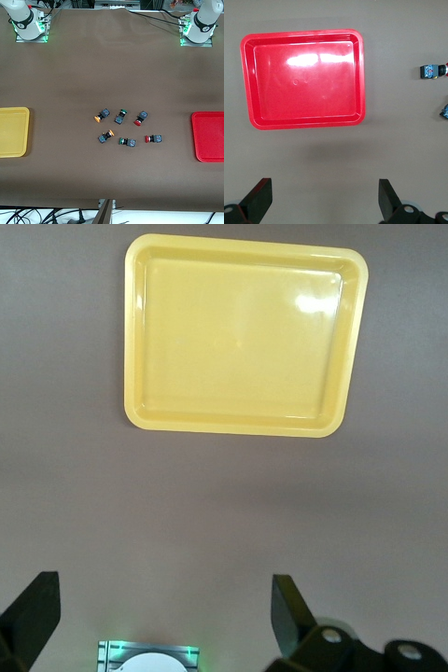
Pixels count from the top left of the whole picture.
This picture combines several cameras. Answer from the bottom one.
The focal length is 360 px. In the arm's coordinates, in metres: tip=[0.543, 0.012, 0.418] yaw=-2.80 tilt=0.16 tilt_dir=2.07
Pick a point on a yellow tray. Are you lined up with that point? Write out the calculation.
Yellow tray: at (246, 335)
Going straight down, the gripper lands at: (175, 417)
Offset right in the image ≈ 0.107 m
Offset up in the image ≈ 0.120 m
Image right, in the arm's axes = (cos(yaw), sin(yaw)) = (cos(-2.80), sin(-2.80)) = (-0.942, -0.335)
Image up, in the arm's axes = (-sin(yaw), cos(yaw)) = (0.335, -0.942)
Move = offset right * image right + offset up * image up = 0.107 * (-0.942, -0.335) + 0.120 * (0.335, -0.942) = (-0.061, -0.149) m
New position = tip + move = (0.543, 0.012) + (-0.061, -0.149) = (0.482, -0.137) m
Distance to move = sqrt((-0.061)^2 + (-0.149)^2) = 0.161 m
Lined up (within 0.02 m)? 0.161 >= 0.02, so no
